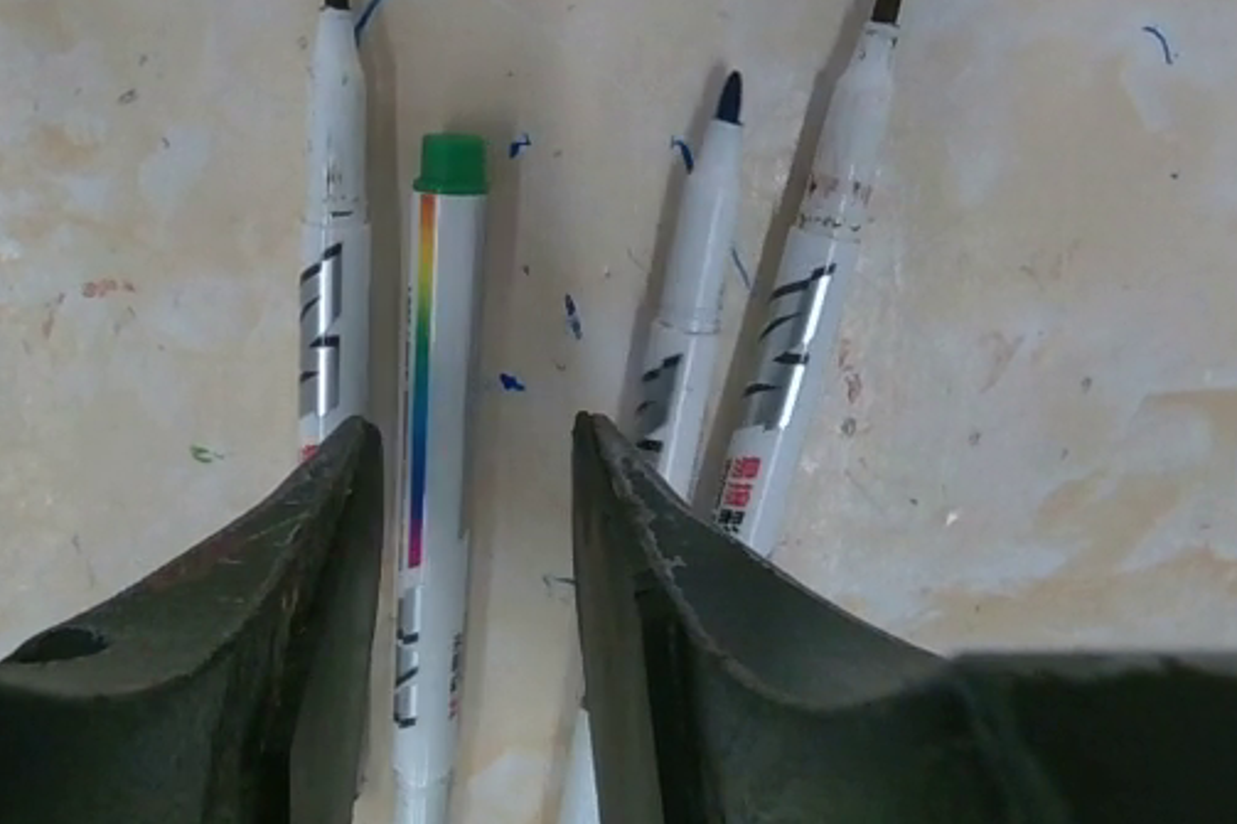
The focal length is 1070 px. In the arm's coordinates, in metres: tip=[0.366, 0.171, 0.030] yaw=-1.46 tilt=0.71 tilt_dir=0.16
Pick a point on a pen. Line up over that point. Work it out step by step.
Pen: at (807, 301)
Where the gripper would land: (483, 416)
Offset right in the picture ~ 0.045 m
Offset up in the picture ~ 0.018 m
Picture right, in the arm's axes = (cos(yaw), sin(yaw)) = (cos(-1.46), sin(-1.46)) = (0.111, -0.994)
Picture up, in the arm's axes = (-sin(yaw), cos(yaw)) = (0.994, 0.111)
Move = offset right * picture right + offset up * picture up = 0.045 * (0.111, -0.994) + 0.018 * (0.994, 0.111) = (0.023, -0.043) m
Goal = tip + move = (0.366, 0.171) + (0.023, -0.043) = (0.389, 0.128) m
Length of the move = sqrt(0.023**2 + (-0.043)**2) = 0.049 m
Lined up already (within 0.02 m)? 0.049 >= 0.02, so no
